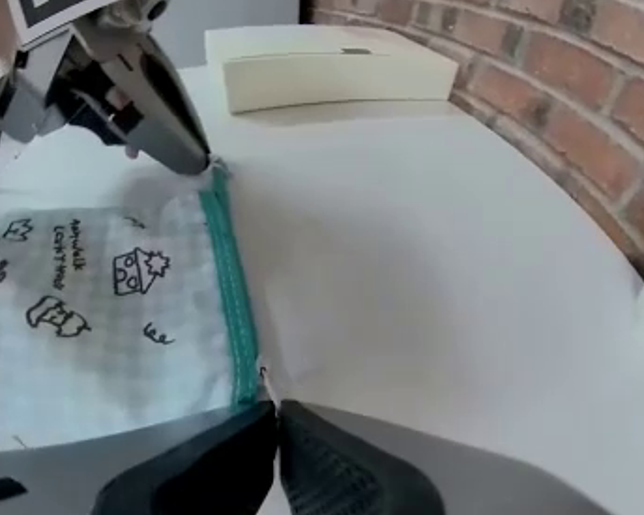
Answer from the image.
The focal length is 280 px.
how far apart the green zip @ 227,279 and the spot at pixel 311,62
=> 28.1cm.
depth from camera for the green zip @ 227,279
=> 12.8cm.
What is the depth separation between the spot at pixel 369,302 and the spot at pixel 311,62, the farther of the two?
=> 13.9cm.
